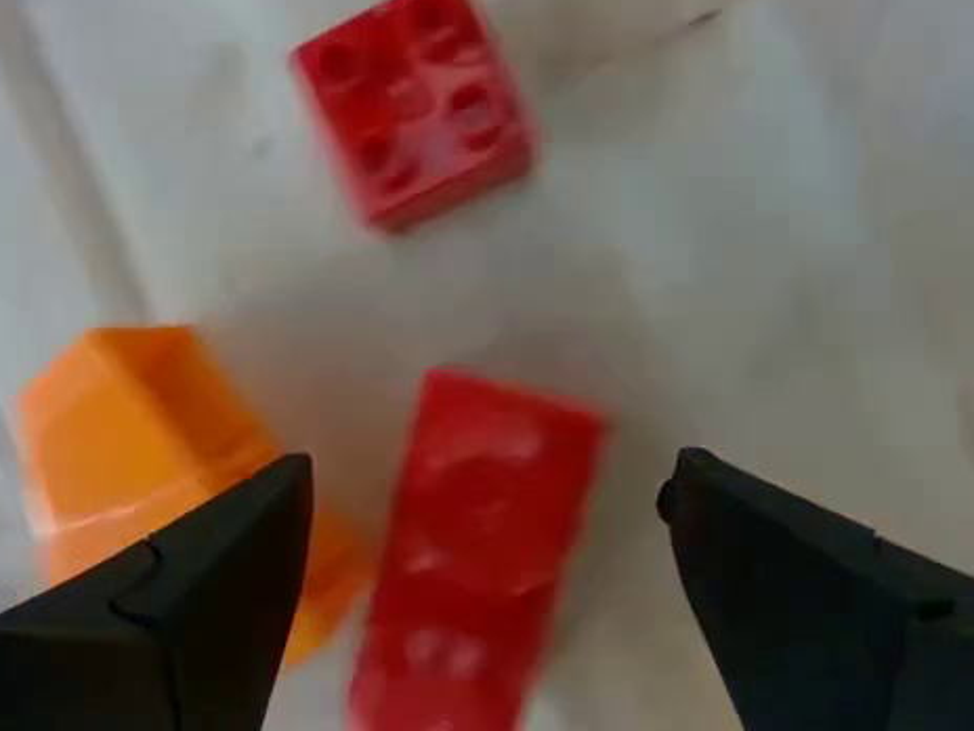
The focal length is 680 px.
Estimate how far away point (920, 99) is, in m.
0.115
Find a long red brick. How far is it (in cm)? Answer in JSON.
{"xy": [473, 553], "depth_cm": 9.5}
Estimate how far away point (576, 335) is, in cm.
12.6
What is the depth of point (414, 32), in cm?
10.7
